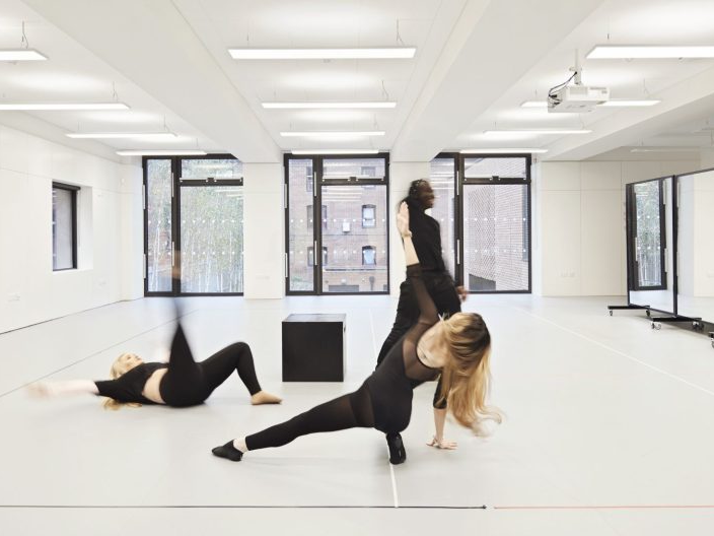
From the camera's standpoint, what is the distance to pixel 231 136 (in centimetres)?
955

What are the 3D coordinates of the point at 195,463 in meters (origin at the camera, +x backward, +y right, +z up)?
(-3.10, -0.86, -1.04)

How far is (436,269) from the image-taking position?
13.7 ft

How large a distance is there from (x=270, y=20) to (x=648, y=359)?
4.98 metres

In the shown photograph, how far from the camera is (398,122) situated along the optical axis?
32.8 ft

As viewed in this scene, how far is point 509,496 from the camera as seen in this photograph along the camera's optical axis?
2675 mm

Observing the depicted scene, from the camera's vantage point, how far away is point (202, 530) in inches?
92.6

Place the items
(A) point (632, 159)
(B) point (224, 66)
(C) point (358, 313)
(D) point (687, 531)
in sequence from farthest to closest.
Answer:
(A) point (632, 159) > (C) point (358, 313) > (B) point (224, 66) > (D) point (687, 531)

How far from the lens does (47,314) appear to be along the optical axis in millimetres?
9216

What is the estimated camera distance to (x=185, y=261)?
13.3 meters

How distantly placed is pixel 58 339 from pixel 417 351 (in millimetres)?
6096

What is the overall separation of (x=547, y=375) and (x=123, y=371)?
3508 mm

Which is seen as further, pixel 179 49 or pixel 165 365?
pixel 179 49

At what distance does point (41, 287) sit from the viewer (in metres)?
9.04

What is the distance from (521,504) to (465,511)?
0.28m

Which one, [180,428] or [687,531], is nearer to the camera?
[687,531]

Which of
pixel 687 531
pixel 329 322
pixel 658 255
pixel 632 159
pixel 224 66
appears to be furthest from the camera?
pixel 632 159

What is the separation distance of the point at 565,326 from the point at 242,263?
7.80 metres

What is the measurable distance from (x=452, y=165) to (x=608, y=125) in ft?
13.7

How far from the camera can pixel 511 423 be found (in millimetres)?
3792

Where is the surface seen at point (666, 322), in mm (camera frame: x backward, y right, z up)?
(-8281, 4396, -770)

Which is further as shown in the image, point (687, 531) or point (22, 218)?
point (22, 218)

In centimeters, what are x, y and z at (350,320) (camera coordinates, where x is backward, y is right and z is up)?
(-901, -10, -81)
